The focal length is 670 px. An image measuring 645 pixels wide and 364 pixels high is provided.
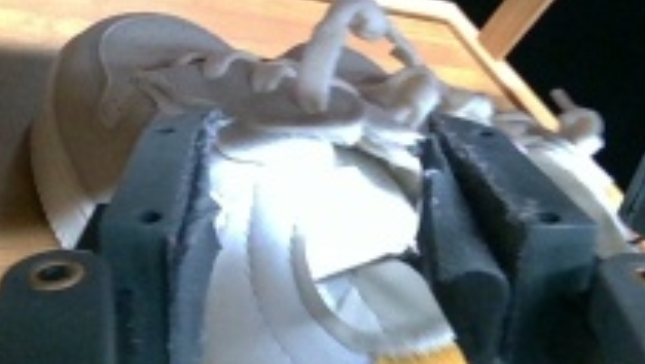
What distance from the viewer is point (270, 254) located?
11.2 cm

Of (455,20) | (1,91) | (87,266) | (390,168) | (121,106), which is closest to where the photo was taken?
(87,266)

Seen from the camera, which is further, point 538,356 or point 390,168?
point 390,168

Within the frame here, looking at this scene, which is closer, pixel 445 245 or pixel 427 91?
pixel 445 245

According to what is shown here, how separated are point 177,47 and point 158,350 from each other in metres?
0.113

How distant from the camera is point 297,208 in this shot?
12.3cm

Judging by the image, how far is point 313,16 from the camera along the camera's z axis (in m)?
0.324

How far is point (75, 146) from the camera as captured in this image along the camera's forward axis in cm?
15.7

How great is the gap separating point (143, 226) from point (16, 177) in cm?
11.7

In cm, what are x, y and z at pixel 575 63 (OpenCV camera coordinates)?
(44.4, -21.2, 121.4)

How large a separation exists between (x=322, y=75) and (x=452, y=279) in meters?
0.060

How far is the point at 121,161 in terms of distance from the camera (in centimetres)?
14.8

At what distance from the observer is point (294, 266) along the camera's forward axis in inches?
4.40

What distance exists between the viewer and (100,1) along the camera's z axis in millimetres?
243

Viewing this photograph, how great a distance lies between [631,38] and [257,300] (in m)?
1.196

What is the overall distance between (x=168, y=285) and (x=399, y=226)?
7.2cm

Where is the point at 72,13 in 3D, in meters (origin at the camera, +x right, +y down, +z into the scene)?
(-0.089, -0.060, 0.229)

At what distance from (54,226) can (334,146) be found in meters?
0.079

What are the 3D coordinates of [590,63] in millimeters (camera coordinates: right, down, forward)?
(463, -208, 1196)

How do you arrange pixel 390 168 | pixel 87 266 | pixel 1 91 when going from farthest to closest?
pixel 1 91 → pixel 390 168 → pixel 87 266

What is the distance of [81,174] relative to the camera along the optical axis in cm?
15.4

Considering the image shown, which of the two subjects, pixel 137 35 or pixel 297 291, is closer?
pixel 297 291

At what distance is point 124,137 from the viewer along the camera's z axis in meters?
0.151
